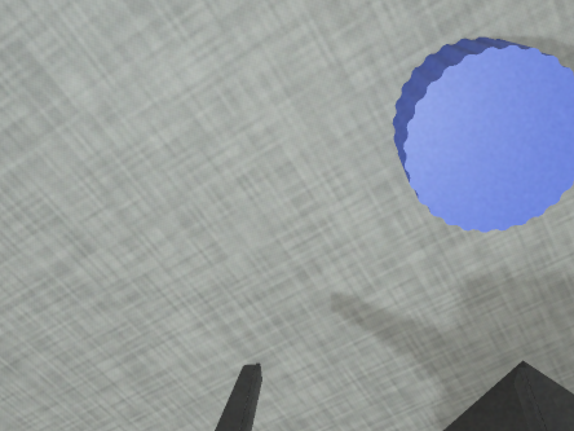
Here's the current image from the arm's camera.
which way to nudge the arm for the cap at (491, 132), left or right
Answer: Right, as far as I can tell.
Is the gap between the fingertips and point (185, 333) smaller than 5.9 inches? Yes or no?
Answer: Yes.
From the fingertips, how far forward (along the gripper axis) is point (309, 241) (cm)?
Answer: 4 centimetres.
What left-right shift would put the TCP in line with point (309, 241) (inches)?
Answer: 1 inch to the left or so.
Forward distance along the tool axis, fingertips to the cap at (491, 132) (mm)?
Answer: Roughly 24 millimetres ahead of the tips.
